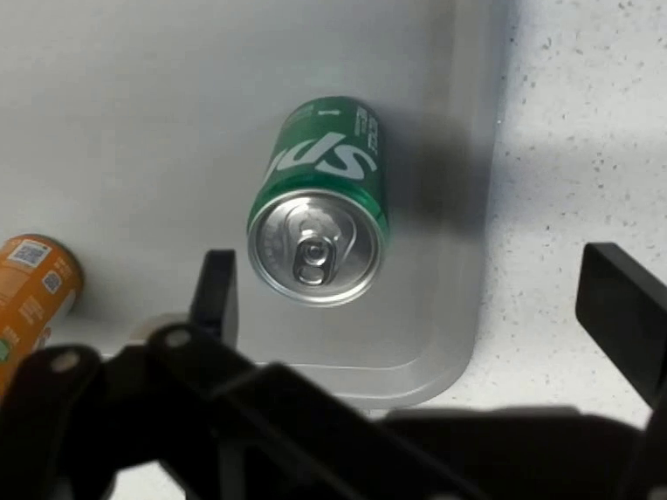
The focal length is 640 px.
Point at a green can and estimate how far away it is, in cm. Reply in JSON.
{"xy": [319, 214], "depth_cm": 22.6}
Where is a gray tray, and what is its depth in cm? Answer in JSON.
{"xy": [24, 61], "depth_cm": 34.3}
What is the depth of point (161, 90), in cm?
34.0
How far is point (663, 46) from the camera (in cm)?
29.7
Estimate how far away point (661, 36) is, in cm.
29.5
